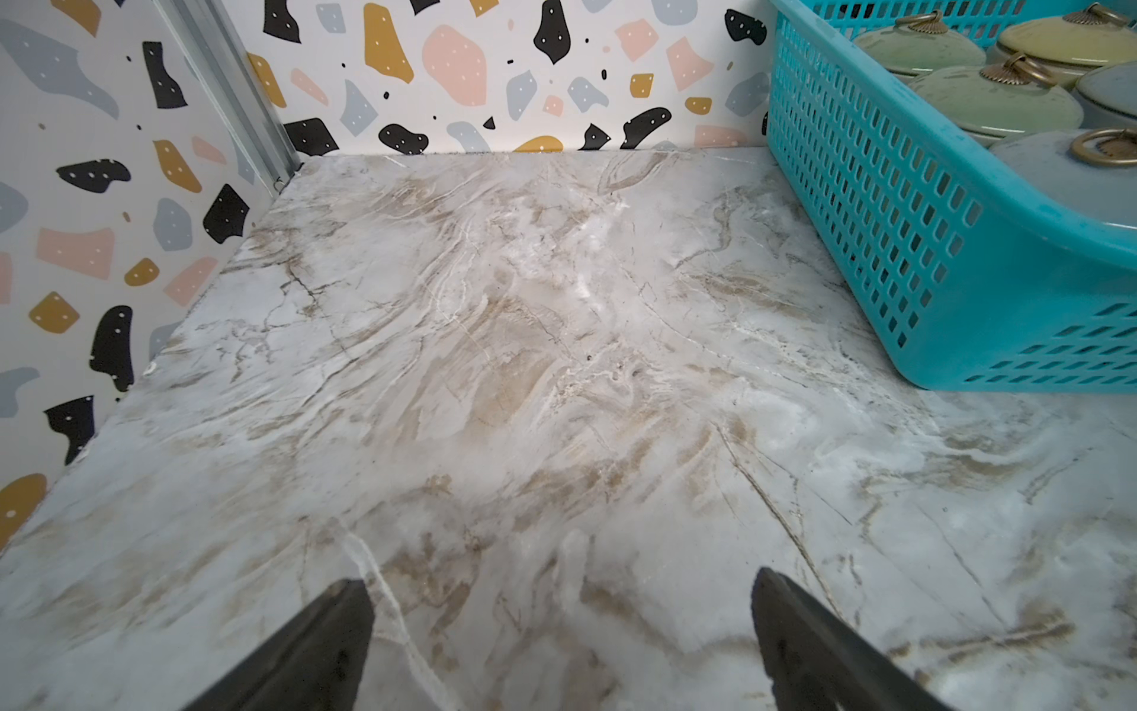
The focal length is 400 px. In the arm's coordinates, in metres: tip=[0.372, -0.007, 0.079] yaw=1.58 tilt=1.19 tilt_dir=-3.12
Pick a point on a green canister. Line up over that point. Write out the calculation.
Green canister: at (996, 101)
Going straight down, the gripper lands at: (568, 646)
Gap right in the image ≈ 0.219 m
Gap up in the image ≈ 0.199 m
Image right, in the arm's axes = (cos(yaw), sin(yaw)) = (cos(1.58), sin(1.58)) = (-0.009, 1.000)
Image up, in the arm's axes = (-sin(yaw), cos(yaw)) = (-1.000, -0.009)
Move = gap right × image right + gap up × image up = 0.219 × (-0.009, 1.000) + 0.199 × (-1.000, -0.009) = (-0.201, 0.217) m
New position = tip + move = (0.372, -0.007) + (-0.201, 0.217) = (0.171, 0.210) m
Distance to move = √((-0.201)² + 0.217²) = 0.296 m
Lined up before moving (within 0.02 m)? 0.296 ≥ 0.02, so no
